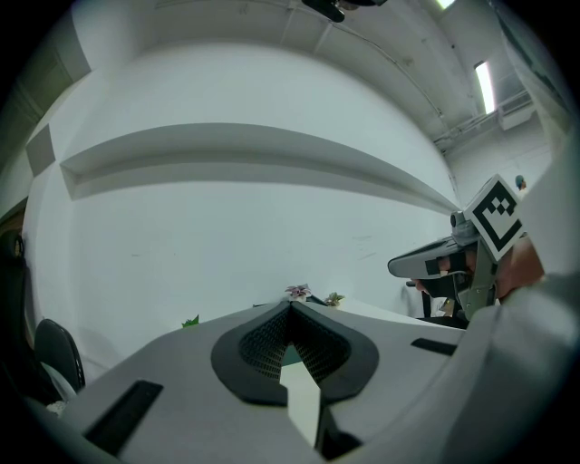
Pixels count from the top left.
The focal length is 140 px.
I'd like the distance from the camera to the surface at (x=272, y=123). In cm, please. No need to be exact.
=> Approx. 44 cm
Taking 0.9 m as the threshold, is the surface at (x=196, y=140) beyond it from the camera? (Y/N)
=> N
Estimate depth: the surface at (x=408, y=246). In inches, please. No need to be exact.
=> Approx. 34 in
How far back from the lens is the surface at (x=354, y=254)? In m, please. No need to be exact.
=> Approx. 0.66 m
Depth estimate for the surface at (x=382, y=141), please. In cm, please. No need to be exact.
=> Approx. 70 cm
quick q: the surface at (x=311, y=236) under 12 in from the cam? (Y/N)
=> N
